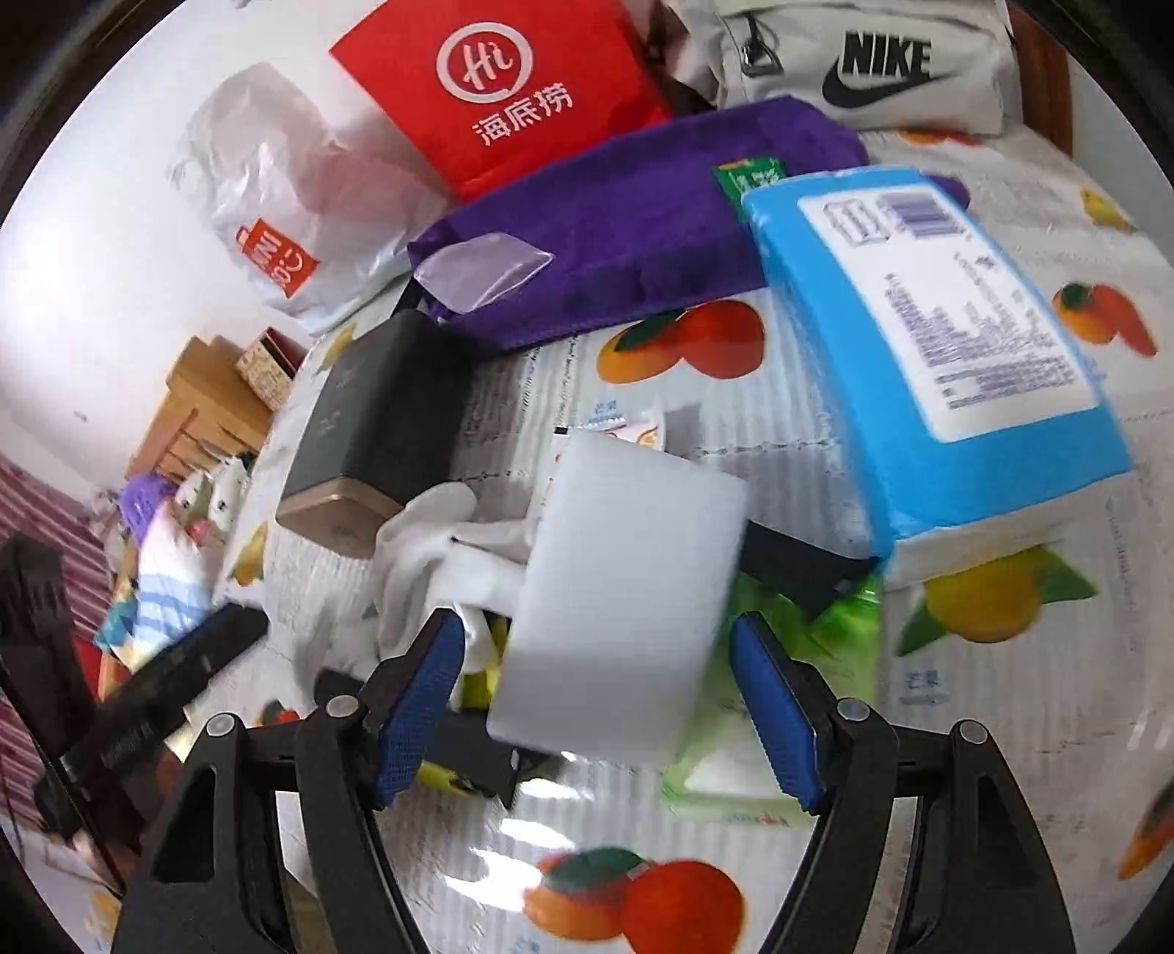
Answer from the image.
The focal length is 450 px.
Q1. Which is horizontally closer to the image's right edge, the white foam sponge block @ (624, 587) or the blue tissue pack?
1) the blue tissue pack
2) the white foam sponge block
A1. 1)

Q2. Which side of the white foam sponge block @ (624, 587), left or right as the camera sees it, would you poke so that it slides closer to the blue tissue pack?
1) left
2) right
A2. 1)

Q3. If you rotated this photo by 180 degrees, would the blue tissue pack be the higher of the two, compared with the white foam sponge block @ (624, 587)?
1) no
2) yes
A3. 1)

